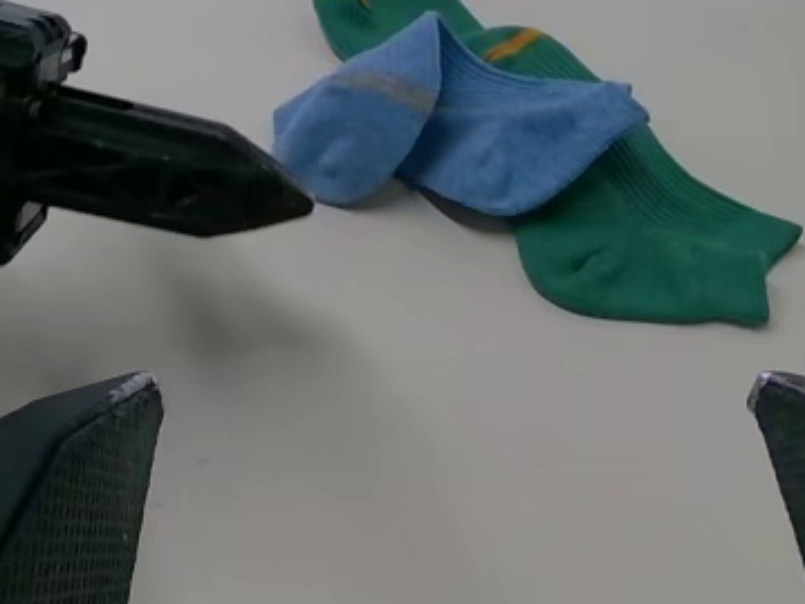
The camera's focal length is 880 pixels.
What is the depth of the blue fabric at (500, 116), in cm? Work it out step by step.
Physical size: about 14.1 cm
Opposite edges: (291, 102), (635, 126)
Size in the image = sqrt((635 - 291)^2 + (126 - 102)^2) = 345 px
Depth = focal length * physical size / size in the image = 880 * 14.1 / 345 = 36.0 cm
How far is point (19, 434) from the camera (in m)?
0.076
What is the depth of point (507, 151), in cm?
35.5
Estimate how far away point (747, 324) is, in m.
0.325
